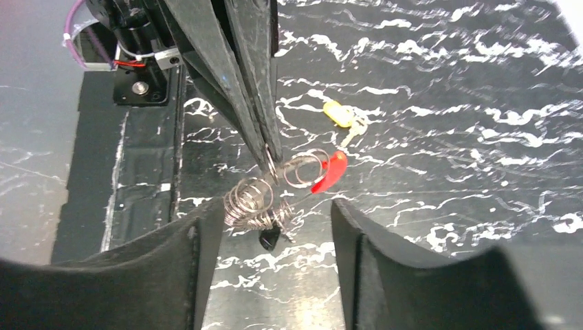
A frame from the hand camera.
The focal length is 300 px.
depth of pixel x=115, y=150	36.9 cm.
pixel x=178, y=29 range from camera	15.2 cm.
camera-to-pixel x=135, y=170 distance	36.4 cm.
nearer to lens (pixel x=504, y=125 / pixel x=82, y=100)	Pixel x=82, y=100.
